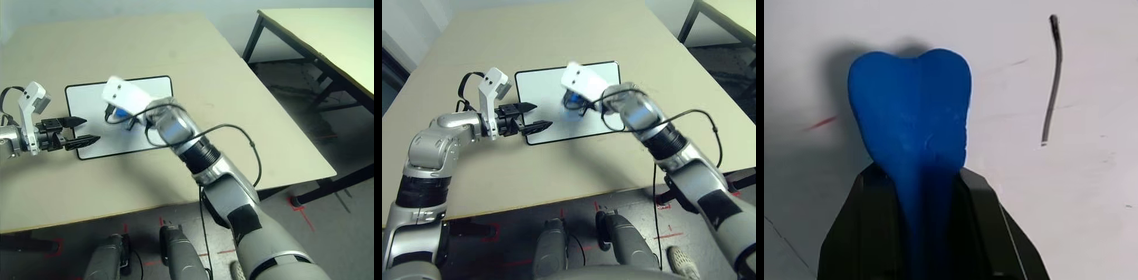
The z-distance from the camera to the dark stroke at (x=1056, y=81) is 5.9 inches.
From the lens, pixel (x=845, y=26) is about 5.5 inches away.
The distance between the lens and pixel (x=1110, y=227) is 6.2 inches.
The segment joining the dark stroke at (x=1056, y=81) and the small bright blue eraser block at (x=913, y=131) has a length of 2.2 inches.
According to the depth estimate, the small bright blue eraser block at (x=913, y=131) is 4.7 inches from the camera.
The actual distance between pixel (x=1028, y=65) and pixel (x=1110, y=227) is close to 2.5 inches.
